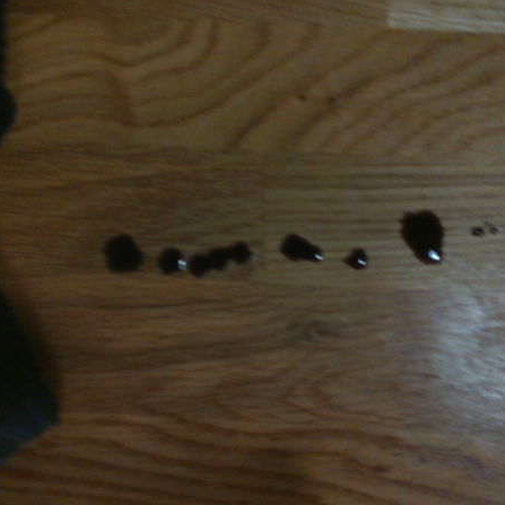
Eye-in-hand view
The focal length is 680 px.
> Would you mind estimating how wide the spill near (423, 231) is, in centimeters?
Approximately 1.6cm.
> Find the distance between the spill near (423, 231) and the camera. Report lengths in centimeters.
Approximately 26.8cm.
